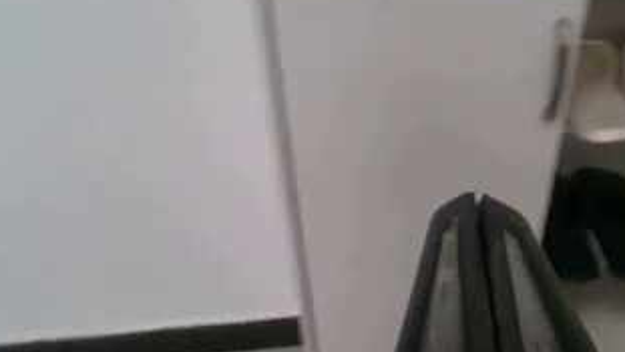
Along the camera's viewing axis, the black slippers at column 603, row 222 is ninety centimetres out.
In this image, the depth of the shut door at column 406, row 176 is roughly sixty-six centimetres.
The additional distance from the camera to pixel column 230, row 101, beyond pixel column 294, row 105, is thirty-six centimetres.
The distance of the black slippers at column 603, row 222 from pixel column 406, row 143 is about forty-four centimetres.
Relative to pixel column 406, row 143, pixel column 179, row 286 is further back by fifty-three centimetres.
